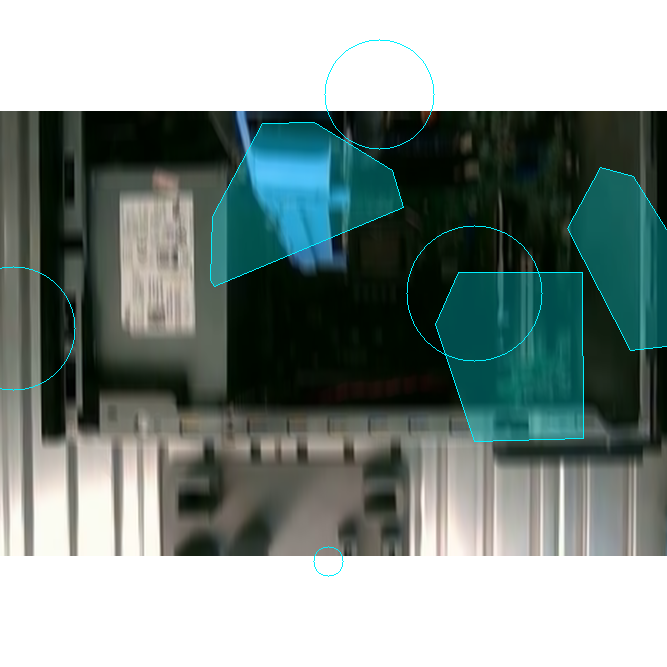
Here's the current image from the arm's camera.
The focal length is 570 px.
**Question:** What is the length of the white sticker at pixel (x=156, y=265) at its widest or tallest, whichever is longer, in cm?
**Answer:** about 8 centimeters

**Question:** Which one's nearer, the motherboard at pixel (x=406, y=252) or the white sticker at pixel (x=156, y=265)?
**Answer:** the white sticker

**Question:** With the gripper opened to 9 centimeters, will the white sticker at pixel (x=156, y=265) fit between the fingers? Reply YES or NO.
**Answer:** YES

